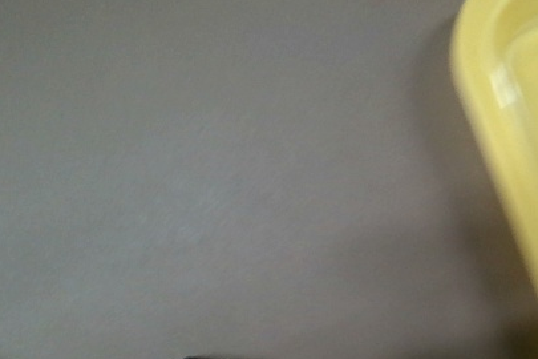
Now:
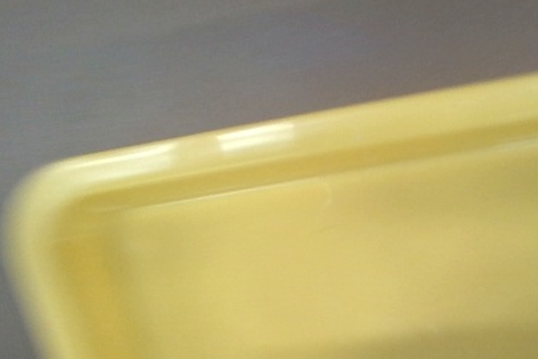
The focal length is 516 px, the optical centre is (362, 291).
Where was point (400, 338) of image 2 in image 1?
out of view
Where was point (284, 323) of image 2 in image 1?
out of view
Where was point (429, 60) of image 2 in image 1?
out of view
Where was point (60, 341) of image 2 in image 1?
[500, 154]
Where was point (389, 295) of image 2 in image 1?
out of view
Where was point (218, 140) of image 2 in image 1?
out of view
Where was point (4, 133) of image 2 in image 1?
out of view
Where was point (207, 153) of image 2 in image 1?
out of view
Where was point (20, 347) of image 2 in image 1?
[412, 216]
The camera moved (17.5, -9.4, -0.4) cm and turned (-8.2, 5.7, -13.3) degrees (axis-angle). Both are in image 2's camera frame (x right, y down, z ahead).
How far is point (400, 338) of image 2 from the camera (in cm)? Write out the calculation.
In image 1: out of view, so can't triangulate
Depth ≈ 23.8 cm
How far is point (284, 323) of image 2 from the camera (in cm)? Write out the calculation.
In image 1: out of view, so can't triangulate
Depth ≈ 23.6 cm
